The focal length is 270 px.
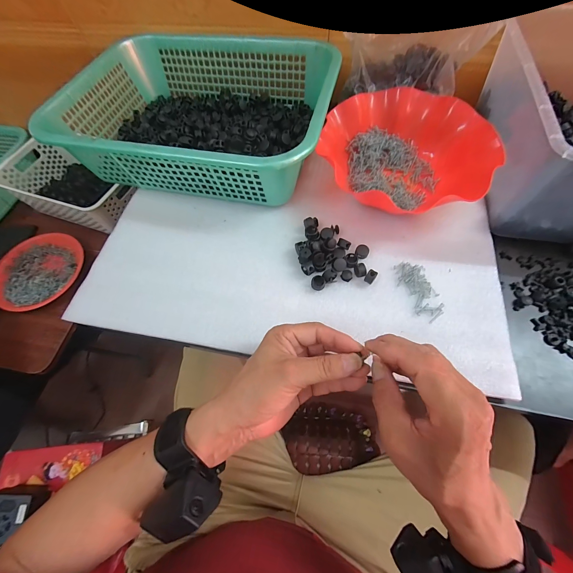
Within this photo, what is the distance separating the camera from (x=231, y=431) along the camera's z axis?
23.1 centimetres

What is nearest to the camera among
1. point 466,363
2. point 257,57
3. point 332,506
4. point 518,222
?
point 466,363

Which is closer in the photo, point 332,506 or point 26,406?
point 332,506

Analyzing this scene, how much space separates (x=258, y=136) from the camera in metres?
0.40

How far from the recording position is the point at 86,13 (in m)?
0.49

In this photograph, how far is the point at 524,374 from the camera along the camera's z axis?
0.29m

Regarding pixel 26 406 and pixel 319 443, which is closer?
pixel 319 443

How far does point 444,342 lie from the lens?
299mm

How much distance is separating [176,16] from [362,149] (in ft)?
1.30

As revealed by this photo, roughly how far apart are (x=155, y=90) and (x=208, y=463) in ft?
2.10

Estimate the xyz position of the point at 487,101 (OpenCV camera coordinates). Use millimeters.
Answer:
(303, -279, 408)

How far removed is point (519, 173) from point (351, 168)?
20.7 centimetres

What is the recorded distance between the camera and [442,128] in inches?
15.92

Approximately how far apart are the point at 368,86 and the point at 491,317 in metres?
0.37

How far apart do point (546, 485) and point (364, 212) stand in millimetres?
1003

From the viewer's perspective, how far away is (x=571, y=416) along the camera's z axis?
273 millimetres

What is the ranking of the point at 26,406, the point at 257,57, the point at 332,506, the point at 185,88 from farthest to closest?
the point at 26,406
the point at 185,88
the point at 257,57
the point at 332,506

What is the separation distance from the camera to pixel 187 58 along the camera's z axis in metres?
0.50

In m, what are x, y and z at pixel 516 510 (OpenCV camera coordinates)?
(0.335, 0.327, 0.394)

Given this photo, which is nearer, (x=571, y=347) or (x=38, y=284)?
(x=571, y=347)

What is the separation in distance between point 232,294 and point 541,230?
1.317 ft

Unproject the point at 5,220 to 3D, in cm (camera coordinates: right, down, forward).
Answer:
(-73.8, -17.2, 71.1)

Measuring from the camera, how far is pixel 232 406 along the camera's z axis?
22.6cm
